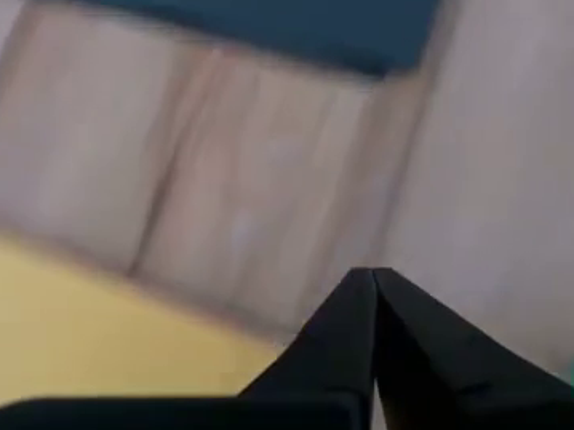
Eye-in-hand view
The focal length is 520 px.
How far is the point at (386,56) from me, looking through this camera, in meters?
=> 0.151 meters.
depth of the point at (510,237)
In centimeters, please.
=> 13.2 centimeters.
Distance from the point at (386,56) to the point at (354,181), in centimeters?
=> 3.9 centimeters.
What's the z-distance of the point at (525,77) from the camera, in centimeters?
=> 14.0 centimeters.
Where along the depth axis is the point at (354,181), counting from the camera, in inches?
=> 5.8 inches.
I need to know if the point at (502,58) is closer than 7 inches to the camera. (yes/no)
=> Yes.
